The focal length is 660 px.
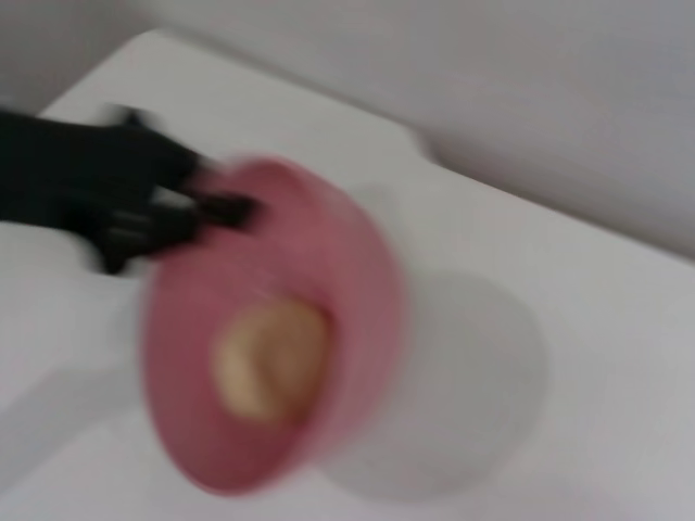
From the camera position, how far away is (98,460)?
16.76 inches

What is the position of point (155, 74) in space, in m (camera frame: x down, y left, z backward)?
(-0.191, 0.202, -0.672)

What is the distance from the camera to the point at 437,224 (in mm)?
465

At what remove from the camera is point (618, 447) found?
34.6 cm

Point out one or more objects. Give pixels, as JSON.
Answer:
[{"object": "pink bowl", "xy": [348, 283]}, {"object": "pastry", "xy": [269, 358]}]

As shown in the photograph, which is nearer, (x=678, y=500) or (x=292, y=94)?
(x=678, y=500)

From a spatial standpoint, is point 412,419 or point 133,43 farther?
point 133,43

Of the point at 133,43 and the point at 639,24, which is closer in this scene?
the point at 639,24

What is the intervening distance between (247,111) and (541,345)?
34.7 cm

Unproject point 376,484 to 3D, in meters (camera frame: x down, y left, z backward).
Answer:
(0.124, -0.012, -0.368)

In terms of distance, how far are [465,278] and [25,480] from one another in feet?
1.038

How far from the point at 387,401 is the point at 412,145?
0.703 ft

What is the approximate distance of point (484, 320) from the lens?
41.0 cm

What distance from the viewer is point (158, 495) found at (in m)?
0.399

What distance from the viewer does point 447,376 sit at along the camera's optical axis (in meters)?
0.394

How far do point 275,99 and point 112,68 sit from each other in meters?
0.221

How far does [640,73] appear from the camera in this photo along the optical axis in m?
0.357

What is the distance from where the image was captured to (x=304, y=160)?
0.539 metres
